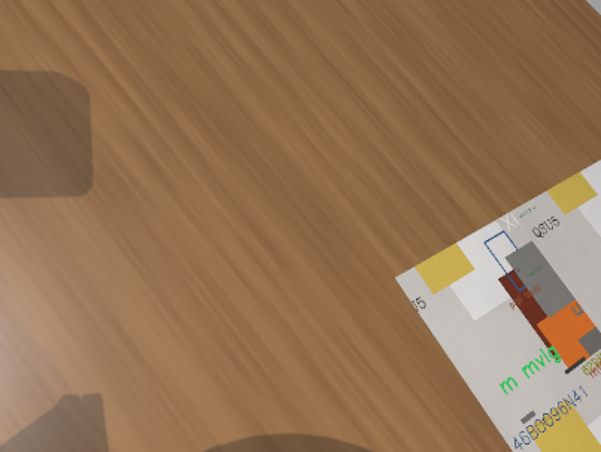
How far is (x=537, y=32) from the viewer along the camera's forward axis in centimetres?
45.2

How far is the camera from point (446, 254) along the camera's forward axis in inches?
14.02

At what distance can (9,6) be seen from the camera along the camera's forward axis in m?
0.33

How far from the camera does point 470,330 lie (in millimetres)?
343

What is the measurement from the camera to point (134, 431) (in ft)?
0.88

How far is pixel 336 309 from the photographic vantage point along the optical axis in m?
0.32
